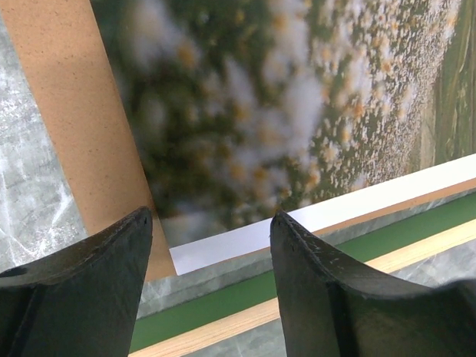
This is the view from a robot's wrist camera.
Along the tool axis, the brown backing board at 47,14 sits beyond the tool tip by 3 cm.
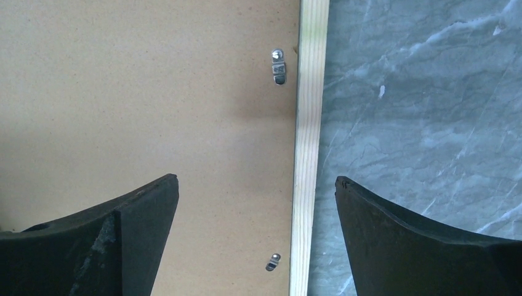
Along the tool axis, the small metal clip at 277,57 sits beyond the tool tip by 8 cm.
